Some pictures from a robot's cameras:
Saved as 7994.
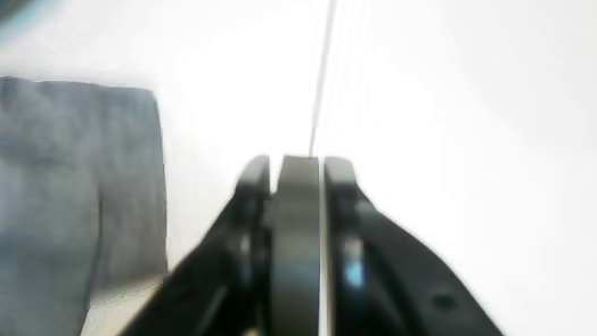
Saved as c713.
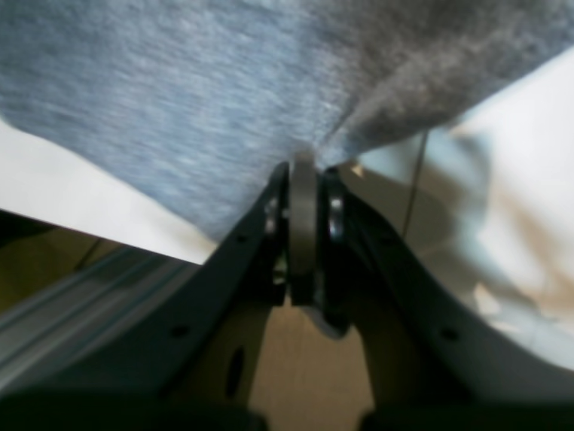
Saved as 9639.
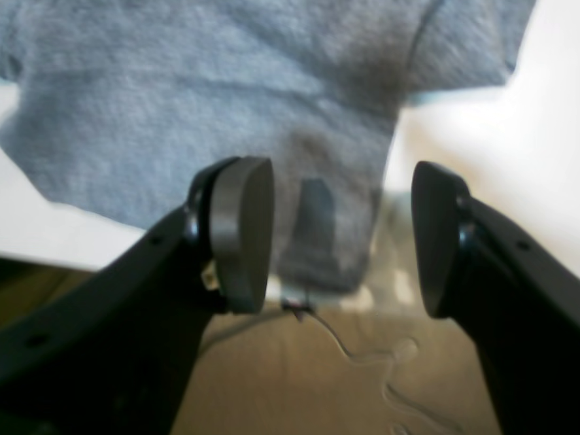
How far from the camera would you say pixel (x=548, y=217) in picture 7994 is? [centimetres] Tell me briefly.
Pixel (x=548, y=217) in picture 7994 is at a depth of 26.2 cm.
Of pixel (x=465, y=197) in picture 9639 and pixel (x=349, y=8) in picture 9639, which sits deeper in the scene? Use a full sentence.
Comparing pixel (x=465, y=197) in picture 9639 with pixel (x=349, y=8) in picture 9639, the object at greater depth is pixel (x=349, y=8) in picture 9639.
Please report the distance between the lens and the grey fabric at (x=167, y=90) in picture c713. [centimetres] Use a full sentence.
The scene depth at the grey fabric at (x=167, y=90) in picture c713 is 13.9 cm.
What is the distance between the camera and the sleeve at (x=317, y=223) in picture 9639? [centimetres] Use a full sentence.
The depth of the sleeve at (x=317, y=223) in picture 9639 is 18.4 cm.
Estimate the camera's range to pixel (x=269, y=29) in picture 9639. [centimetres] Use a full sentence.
Relative to the camera, pixel (x=269, y=29) in picture 9639 sits at a depth of 16.1 cm.
